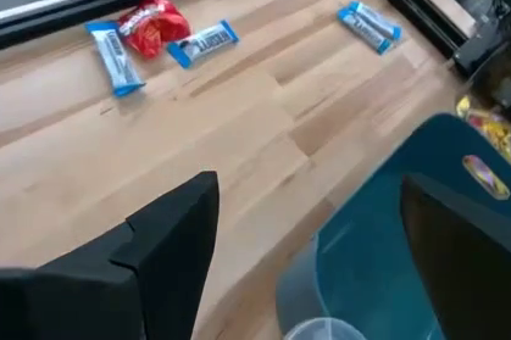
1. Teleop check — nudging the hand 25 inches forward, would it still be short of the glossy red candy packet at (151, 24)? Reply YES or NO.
NO
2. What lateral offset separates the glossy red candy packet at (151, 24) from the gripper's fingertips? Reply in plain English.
Measured left/right from the fingertips, the glossy red candy packet at (151, 24) sits 156 millimetres left.
